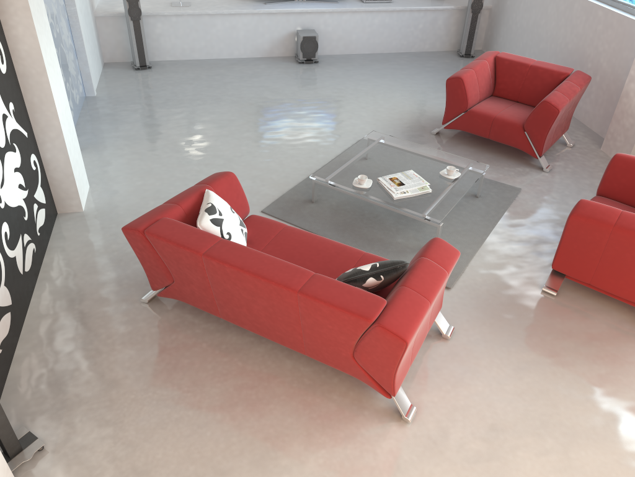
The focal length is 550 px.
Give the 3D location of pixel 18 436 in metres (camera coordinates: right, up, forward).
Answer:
(-1.53, -1.01, 2.81)

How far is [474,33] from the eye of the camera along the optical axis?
788cm

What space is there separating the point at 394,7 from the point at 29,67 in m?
5.39

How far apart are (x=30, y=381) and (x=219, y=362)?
3.49 ft

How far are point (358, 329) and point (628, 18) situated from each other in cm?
484

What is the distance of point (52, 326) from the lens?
11.5 ft

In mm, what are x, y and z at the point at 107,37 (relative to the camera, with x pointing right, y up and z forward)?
(-2764, 2641, 7241)

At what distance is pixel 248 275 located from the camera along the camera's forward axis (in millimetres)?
2854

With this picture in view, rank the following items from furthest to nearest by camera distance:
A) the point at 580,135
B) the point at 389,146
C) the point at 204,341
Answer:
1. the point at 580,135
2. the point at 389,146
3. the point at 204,341

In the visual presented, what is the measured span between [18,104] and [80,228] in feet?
3.38

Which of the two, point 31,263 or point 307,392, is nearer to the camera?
point 307,392

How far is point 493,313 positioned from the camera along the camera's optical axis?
372 centimetres

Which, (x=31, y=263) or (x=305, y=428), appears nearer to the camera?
(x=305, y=428)

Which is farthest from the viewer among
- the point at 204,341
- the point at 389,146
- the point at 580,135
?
the point at 580,135

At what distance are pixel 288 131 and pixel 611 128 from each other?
3.32m

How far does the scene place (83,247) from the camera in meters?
4.16

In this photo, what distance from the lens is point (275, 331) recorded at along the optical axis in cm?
313

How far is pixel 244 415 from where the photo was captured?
3.01 m

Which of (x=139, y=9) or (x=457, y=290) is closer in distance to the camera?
(x=457, y=290)

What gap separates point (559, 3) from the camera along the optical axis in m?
6.52

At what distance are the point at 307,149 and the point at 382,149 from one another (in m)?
0.91

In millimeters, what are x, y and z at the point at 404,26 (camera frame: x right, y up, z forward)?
(1252, 3064, 7956)

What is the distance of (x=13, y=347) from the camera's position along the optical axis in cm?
330
